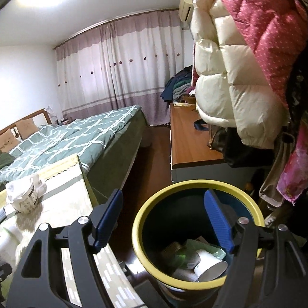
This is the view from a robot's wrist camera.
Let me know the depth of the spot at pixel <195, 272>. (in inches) Maybe 10.0 in.
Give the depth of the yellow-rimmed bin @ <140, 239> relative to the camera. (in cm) That's 21.6 cm.
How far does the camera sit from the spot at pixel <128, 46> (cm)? It's roughly 234.6 cm from the lens.
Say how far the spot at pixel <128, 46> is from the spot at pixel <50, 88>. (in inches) ~80.0 in
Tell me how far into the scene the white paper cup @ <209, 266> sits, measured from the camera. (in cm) The camera is 24.0 cm from the white paper cup @ <209, 266>.
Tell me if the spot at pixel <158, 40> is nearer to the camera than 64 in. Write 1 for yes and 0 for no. 0
